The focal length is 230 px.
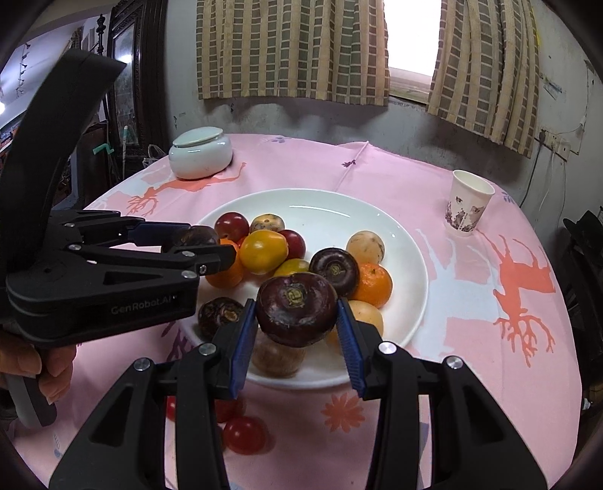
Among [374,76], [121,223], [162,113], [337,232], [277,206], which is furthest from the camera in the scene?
[162,113]

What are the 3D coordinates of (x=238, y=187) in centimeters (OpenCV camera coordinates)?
(-10.2, -10.0, 37.9)

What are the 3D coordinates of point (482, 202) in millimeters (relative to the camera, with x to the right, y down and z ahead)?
(248, -59, 235)

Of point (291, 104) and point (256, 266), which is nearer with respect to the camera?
point (256, 266)

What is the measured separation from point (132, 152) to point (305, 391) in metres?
1.647

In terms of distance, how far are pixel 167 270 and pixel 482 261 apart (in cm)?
33.5

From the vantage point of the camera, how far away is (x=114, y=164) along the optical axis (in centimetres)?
121.0

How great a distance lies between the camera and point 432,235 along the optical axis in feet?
0.925

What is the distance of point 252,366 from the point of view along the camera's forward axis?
14.3cm

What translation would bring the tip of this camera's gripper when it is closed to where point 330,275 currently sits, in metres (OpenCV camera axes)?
(0.023, -0.015, 0.043)

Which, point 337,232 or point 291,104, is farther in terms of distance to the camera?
point 291,104

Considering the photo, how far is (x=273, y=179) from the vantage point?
0.382m

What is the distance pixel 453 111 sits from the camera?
0.569 meters

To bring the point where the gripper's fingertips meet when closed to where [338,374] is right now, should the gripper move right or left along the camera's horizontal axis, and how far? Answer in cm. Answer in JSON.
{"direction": "right", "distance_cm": 2.6}

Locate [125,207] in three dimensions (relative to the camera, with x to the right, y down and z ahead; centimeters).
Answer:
(-32.0, -7.2, 33.9)

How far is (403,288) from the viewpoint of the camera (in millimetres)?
206

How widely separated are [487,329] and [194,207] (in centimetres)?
41.2

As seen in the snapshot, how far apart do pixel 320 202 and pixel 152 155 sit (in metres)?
1.234

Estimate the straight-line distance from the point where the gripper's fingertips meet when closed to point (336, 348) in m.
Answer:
0.060

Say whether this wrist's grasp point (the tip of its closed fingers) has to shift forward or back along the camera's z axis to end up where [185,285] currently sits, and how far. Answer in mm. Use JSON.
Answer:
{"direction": "back", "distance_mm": 46}

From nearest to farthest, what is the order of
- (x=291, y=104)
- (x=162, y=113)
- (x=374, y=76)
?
(x=374, y=76) → (x=291, y=104) → (x=162, y=113)

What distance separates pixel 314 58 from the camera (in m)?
0.608

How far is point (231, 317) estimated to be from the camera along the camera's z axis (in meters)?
0.166

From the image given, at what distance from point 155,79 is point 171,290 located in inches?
59.11

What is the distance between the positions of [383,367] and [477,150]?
3.321ft

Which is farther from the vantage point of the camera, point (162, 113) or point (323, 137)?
point (162, 113)

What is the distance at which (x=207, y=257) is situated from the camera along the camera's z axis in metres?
0.132
